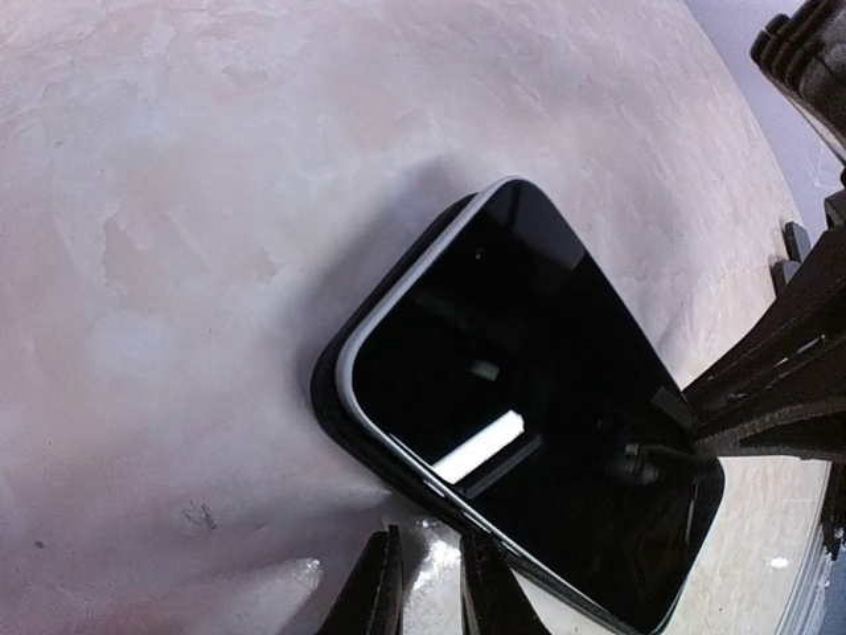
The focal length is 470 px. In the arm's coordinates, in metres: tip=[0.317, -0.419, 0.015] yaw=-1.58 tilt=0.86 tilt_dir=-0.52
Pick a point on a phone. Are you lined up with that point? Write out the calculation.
Phone: at (495, 380)
Where the gripper would land if lowered straight down: (413, 543)
Error right in the picture ≈ 0.013 m
Error up in the picture ≈ 0.038 m
Picture right, in the arm's axes = (cos(yaw), sin(yaw)) = (cos(-1.58), sin(-1.58)) = (-0.009, -1.000)
Picture up, in the arm's axes = (-sin(yaw), cos(yaw)) = (1.000, -0.009)
Move = error right · picture right + error up · picture up = 0.013 · (-0.009, -1.000) + 0.038 · (1.000, -0.009) = (0.038, -0.013) m
Target = tip + move = (0.317, -0.419) + (0.038, -0.013) = (0.355, -0.432) m
Length of the move = √(0.038² + (-0.013)²) = 0.040 m
Lined up (within 0.02 m)? 0.040 ≥ 0.02, so no
